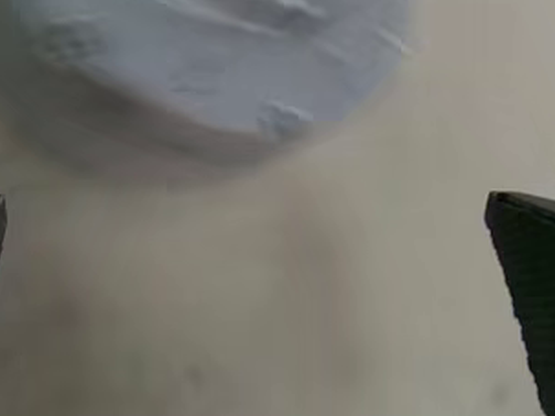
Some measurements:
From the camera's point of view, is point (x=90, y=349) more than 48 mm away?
yep
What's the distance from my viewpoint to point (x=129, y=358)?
120 mm
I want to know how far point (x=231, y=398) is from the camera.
135 mm
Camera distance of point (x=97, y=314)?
117 mm
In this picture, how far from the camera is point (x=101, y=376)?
116 mm
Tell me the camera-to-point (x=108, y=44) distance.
104 mm
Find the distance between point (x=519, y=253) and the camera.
99 mm
